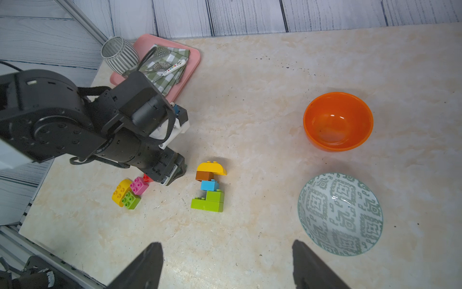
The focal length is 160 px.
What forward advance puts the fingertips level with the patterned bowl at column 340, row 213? 15.0 centimeters.
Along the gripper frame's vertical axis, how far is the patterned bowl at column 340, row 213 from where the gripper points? Down: 12.6 centimeters.
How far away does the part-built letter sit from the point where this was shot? 34.8 centimeters.
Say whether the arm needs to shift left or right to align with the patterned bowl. Right.
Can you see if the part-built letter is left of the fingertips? Yes.
